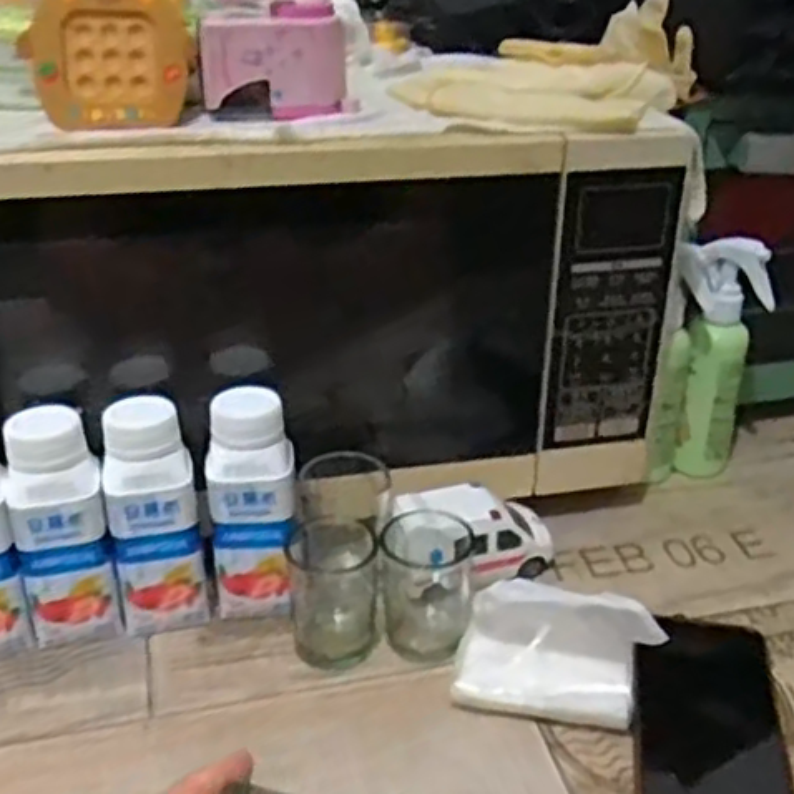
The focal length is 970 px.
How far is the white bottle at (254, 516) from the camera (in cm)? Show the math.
Endpoints: (248, 385), (248, 617)
True size ≈ 13.7 cm
Size in pixels = 617 − 385 = 232 px
Distance = focal length × true size ÷ size in pixels = 970 × 13.7 ÷ 232 = 57.3 cm
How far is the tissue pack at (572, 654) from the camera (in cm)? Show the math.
Endpoints: (473, 606), (668, 639)
True size ≈ 10.9 cm
Size in pixels = √((668 − 473)² + (639 − 606)²) = 198 px
Distance = focal length × true size ÷ size in pixels = 970 × 10.9 ÷ 198 = 53.4 cm
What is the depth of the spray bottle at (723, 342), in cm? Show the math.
Endpoints: (726, 238), (719, 473)
True size ≈ 17.2 cm
Size in pixels = √((726 − 719)² + (473 − 238)²) = 235 px
Distance = focal length × true size ÷ size in pixels = 970 × 17.2 ÷ 235 = 71.0 cm
